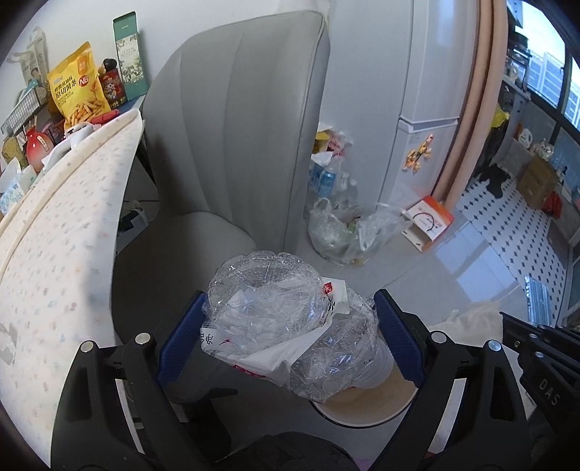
the crushed plastic bottle near column 268, row 312 distance from viewpoint (centimeters) = 9.9
the spot at column 421, row 221 distance from lens (centimeters) = 93.4
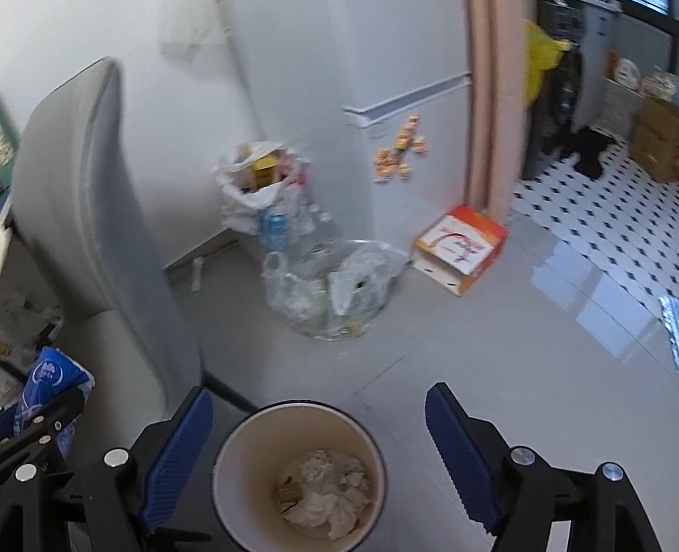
the white fridge near column 346, row 23 distance from viewpoint (centimeters) = 53.5
the spot at column 374, row 161 distance from lens (centimeters) = 78.6
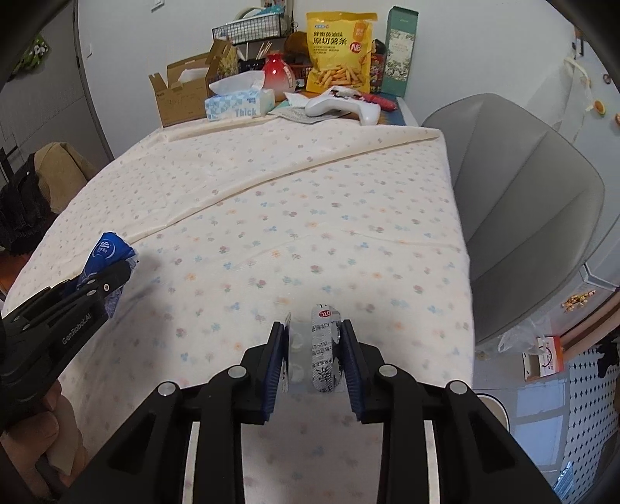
the open cardboard box near column 181, row 92 distance from viewpoint (centimeters) = 40.5
the tissue box near column 238, row 102 distance from lens (centimeters) = 39.1
